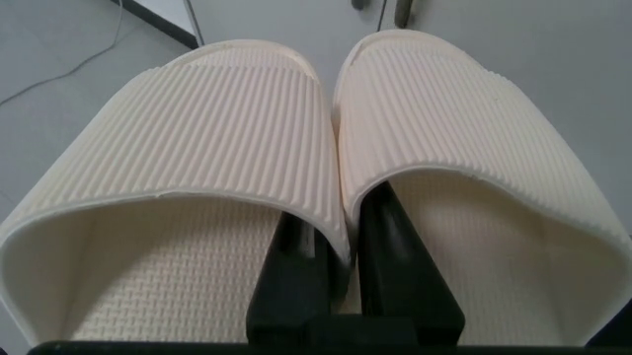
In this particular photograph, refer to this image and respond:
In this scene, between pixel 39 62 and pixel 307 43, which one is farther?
pixel 39 62

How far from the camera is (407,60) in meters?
0.144

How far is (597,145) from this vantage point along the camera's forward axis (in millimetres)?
269

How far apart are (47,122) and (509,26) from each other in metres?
1.328

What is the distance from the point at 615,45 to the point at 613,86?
0.032 meters

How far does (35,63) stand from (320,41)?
1.325 metres

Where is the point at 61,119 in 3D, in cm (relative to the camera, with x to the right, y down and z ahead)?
(-84.7, -18.9, 106.8)

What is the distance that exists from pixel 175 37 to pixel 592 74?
4.079 feet

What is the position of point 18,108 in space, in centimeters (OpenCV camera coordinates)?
(-101.7, -23.1, 109.4)

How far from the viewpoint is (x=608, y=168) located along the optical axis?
277mm

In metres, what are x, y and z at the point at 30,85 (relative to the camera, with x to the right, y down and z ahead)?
(-1.006, -0.322, 1.127)

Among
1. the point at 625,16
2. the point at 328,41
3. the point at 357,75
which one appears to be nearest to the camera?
the point at 357,75

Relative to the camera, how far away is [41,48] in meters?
1.189

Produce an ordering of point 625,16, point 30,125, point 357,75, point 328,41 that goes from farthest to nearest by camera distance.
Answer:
1. point 30,125
2. point 328,41
3. point 625,16
4. point 357,75

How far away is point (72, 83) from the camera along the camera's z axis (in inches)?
44.16

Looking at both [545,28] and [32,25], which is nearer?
[545,28]

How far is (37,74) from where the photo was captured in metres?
1.144

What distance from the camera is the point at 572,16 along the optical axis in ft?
0.719

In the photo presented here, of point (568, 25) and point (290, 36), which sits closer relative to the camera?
point (568, 25)

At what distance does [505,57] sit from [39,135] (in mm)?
1325

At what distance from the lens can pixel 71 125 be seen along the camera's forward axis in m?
1.055

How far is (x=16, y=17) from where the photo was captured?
125.3 cm

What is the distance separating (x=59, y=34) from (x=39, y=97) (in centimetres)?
28.6
